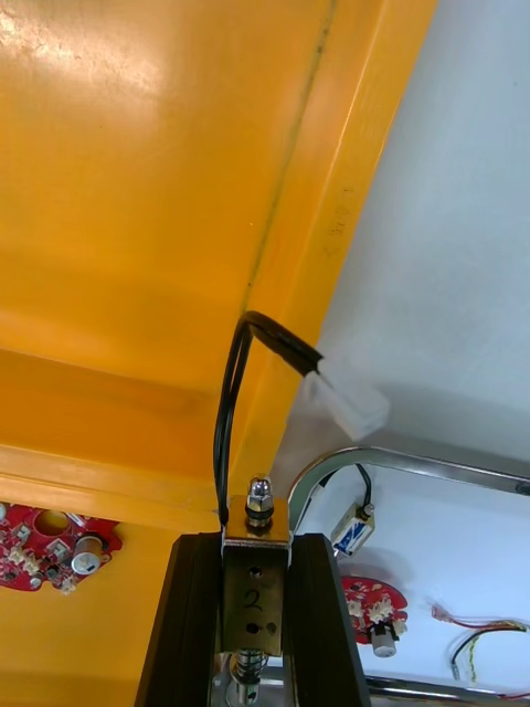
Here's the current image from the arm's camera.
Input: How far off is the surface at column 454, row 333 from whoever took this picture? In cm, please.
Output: Estimated at 23.9 cm.
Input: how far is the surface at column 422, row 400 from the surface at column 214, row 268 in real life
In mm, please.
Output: approx 143 mm
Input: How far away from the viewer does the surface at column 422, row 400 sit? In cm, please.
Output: I'd say 25.4 cm.
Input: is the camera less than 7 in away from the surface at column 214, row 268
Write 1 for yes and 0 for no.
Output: 0
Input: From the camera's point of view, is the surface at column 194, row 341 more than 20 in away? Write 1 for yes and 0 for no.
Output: 0
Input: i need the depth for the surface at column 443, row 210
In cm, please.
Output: It's about 21.3 cm away.
